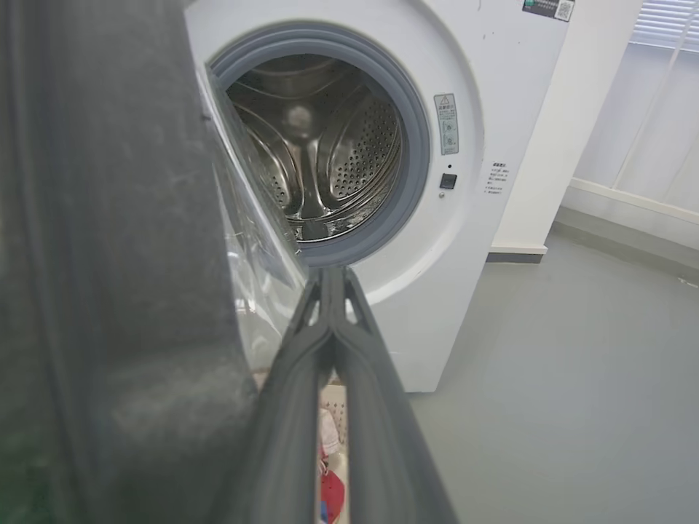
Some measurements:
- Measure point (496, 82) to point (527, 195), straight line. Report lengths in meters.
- 0.90 meters
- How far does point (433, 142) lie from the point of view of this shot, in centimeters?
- 49 centimeters
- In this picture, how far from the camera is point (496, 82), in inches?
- 17 inches
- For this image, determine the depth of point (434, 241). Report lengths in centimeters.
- 57 centimeters
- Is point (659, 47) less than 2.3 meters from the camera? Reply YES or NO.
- YES
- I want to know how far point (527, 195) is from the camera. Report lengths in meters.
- 1.23 meters
